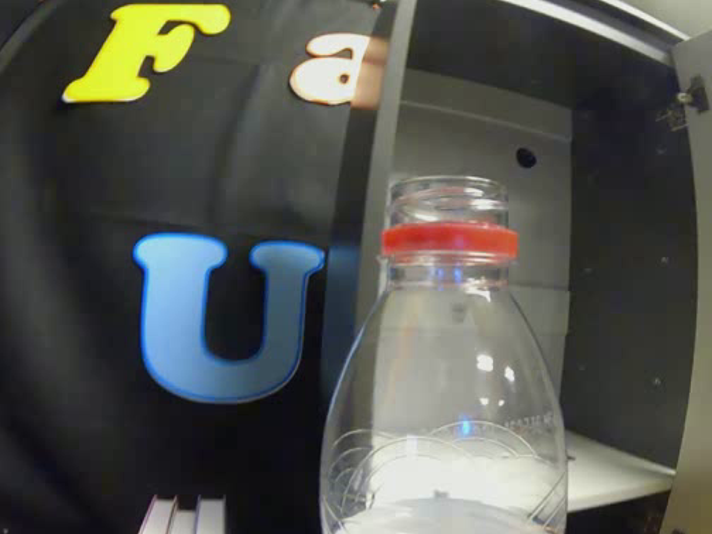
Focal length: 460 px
nearer the camera, point (170, 457) or point (461, 47):
Point (461, 47).
the grey cabinet at (497, 141) depth estimate:
68.9 centimeters.
point (695, 500) depth value:
30.8 centimeters.
camera depth of point (627, 293):
51.6 centimeters.
nearest pick (point (454, 407), point (92, 257)):
Point (454, 407).
